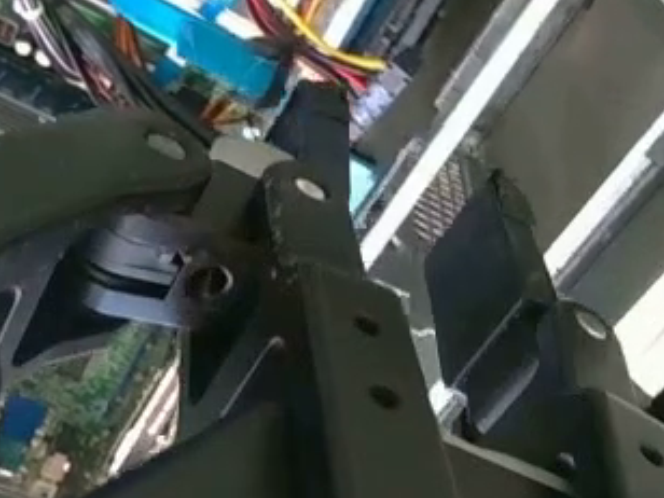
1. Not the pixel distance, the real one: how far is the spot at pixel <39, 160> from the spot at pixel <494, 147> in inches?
roughly 11.7 inches
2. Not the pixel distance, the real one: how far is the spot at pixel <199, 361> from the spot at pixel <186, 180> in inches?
roughly 0.9 inches
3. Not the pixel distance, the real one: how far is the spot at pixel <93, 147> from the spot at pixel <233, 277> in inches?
roughly 0.9 inches
